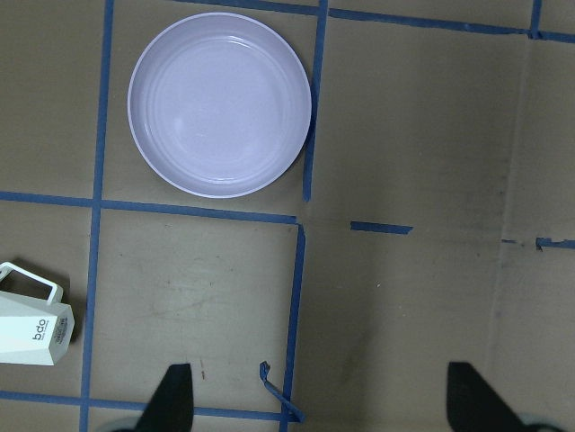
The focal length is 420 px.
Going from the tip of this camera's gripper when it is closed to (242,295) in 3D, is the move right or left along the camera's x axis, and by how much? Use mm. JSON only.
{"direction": "left", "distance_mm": 70}

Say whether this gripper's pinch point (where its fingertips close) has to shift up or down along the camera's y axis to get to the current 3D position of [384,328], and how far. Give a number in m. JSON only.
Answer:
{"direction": "down", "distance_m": 0.078}

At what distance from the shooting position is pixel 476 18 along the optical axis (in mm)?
476

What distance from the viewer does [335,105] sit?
47.9 centimetres

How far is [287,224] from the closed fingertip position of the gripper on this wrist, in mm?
332

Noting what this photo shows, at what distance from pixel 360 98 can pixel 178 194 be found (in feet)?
0.783

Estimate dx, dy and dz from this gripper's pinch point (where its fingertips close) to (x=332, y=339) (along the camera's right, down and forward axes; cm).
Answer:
(3.8, 9.1, 33.9)

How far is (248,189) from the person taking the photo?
464 millimetres

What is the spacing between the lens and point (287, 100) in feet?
1.539

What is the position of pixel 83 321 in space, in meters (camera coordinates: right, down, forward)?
(-0.247, 0.126, 0.493)

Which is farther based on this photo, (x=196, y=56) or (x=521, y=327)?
(x=521, y=327)

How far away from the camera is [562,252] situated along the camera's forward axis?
1.634ft

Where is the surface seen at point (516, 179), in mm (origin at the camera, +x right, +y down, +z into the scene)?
(265, -42, 490)

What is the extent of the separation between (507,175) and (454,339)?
8.10 inches

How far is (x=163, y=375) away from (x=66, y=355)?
0.118 m

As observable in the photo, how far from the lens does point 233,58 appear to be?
46.9 cm

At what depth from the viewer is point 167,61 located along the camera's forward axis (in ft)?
1.523

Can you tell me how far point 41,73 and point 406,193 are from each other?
0.441m

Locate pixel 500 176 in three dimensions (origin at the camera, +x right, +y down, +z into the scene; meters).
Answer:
(0.247, -0.045, 0.490)

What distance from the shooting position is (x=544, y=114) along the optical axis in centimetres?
48.5

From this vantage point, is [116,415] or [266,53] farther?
[116,415]

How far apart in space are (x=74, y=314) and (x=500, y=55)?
0.585 metres

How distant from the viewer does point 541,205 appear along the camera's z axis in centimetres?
49.3

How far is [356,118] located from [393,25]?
0.112 metres

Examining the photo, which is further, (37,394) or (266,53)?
(37,394)
